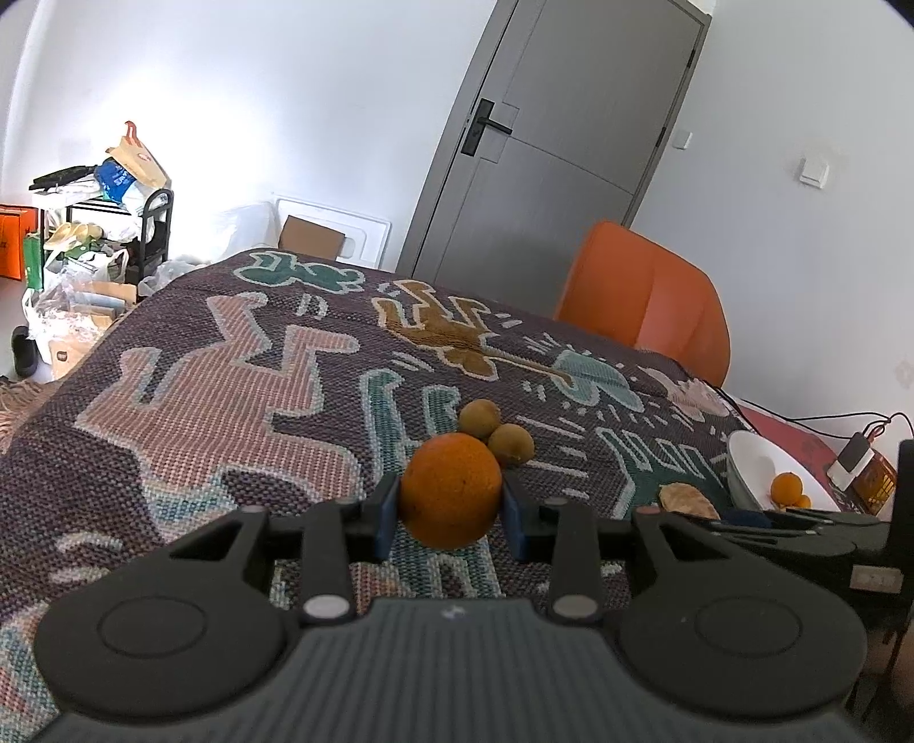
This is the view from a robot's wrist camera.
- more remote of the white plate at 757,460 and the patterned cloth: The white plate.
- the orange at 452,478 width (real): 3.0 cm.
- distance from camera to the orange at 452,478: 12.4 cm.
